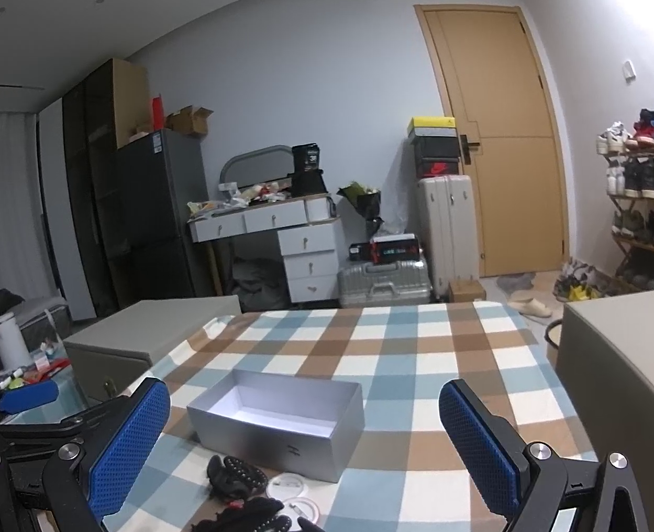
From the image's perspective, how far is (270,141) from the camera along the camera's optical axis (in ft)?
7.44

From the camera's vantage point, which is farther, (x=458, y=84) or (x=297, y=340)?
(x=458, y=84)

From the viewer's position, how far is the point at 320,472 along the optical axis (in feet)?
0.88

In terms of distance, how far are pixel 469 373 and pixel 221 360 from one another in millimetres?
443

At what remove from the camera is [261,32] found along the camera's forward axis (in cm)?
206.6

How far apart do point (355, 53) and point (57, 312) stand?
8.502ft

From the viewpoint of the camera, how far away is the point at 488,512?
192 mm

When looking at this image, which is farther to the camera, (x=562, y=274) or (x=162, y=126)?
(x=162, y=126)

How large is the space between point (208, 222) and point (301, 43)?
5.073 ft

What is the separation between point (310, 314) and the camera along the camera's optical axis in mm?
767

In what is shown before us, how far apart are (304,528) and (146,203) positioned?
232.9 centimetres

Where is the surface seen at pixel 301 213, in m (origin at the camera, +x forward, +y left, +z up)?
(1.865, 0.144, 0.309)

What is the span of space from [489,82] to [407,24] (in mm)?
737

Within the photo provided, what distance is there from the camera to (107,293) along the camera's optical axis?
2.40 metres

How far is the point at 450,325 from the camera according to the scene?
0.59m

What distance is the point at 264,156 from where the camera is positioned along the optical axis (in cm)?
223.5

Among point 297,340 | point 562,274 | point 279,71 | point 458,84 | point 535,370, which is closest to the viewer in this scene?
point 535,370

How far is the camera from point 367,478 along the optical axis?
0.27m

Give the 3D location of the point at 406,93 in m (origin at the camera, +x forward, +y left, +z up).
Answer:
(2.010, -0.575, 1.222)

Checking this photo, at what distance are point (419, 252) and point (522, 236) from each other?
1122mm

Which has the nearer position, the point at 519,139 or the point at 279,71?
the point at 519,139

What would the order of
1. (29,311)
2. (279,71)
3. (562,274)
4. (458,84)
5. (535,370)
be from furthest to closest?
(279,71) > (458,84) > (562,274) > (29,311) > (535,370)

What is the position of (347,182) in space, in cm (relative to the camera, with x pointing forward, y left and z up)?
(223.8, -14.8, 59.3)
